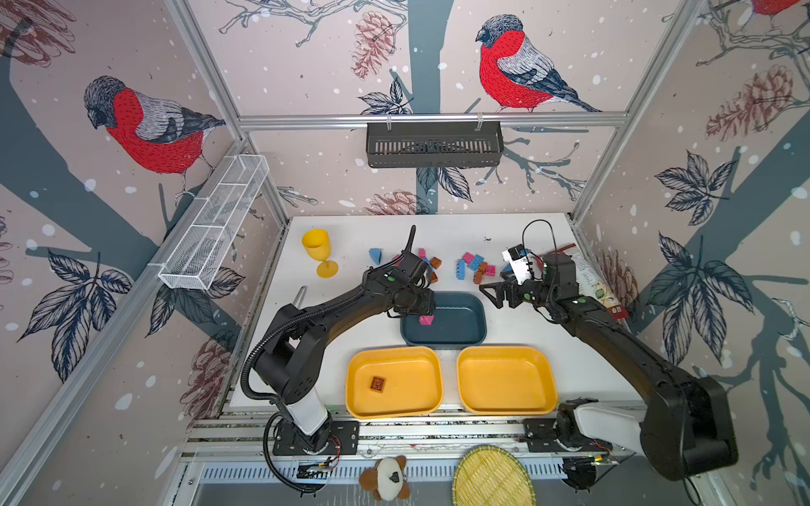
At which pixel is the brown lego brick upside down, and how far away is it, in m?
(377, 383), 0.812 m
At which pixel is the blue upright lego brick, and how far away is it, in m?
(461, 268), 1.062 m
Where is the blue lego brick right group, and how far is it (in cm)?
(477, 259), 110.6 cm
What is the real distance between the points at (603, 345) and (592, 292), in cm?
50.1
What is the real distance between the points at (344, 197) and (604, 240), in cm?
99.3
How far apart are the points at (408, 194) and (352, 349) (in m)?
0.623
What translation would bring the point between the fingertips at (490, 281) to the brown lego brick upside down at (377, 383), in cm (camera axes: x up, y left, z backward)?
-26.9, 30.9, 3.2
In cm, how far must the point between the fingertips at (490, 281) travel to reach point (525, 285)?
11.8
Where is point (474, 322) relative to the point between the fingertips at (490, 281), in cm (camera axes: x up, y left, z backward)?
-13.8, 2.7, -8.9
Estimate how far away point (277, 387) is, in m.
0.457
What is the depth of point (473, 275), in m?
1.056
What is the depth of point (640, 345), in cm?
50.7
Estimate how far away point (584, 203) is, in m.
1.224
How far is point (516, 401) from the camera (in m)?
0.795
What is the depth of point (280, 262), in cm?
112.0
